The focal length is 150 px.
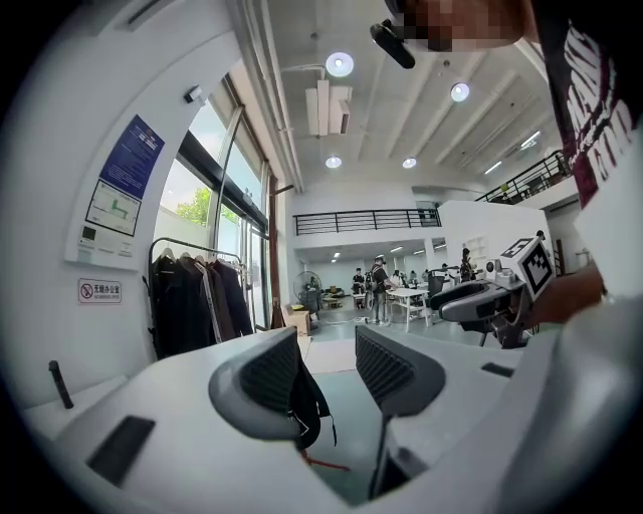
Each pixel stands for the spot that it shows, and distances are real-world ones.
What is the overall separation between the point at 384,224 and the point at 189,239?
5.73m

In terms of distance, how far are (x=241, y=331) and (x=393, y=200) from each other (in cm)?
633.7

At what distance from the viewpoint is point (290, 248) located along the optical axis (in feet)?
15.60

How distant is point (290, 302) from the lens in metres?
4.01

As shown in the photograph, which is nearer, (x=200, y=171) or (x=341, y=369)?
(x=200, y=171)

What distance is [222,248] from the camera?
1.86m

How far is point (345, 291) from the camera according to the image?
235.77 inches

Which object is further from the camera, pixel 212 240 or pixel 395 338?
pixel 212 240

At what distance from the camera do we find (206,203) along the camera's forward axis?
1.55m

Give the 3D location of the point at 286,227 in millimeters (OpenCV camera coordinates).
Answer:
(-1116, -858, 4539)

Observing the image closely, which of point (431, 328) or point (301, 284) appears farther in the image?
point (301, 284)

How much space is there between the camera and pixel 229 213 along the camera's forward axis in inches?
80.35

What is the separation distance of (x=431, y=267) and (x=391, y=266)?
163.5 centimetres

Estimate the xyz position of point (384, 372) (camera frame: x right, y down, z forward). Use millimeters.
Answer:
(31, 59, 62)

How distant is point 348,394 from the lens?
3.861 feet

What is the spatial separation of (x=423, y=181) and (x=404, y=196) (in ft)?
4.51

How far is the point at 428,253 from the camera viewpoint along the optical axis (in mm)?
5328

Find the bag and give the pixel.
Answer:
[309, 404]
